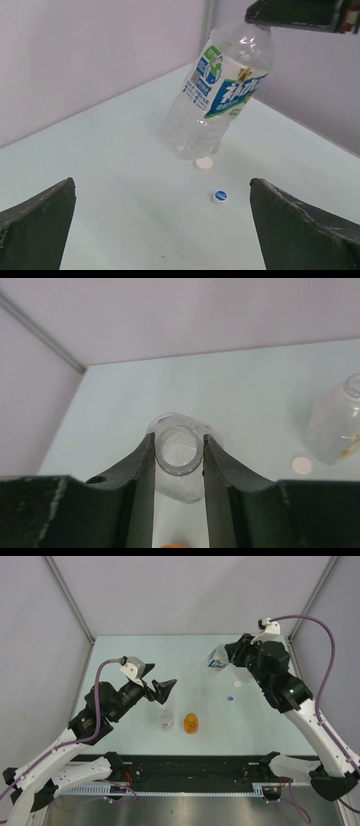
Between the loose white cap at pixel (204,163) and the blue-labelled bottle at pixel (220,93), the object deeper in the scene is the loose white cap.
Measured from the camera, the blue cap at pixel (221,196) is 614 mm away.
Measured from the camera, point (110,44) is 767 mm away.
In camera coordinates, point (164,267) has a depth of 512 mm.
Comparing how far point (95,60) and point (195,121) are from the camera, the farther is point (95,60).
The estimated depth of point (304,170) from the camera is 699 mm.
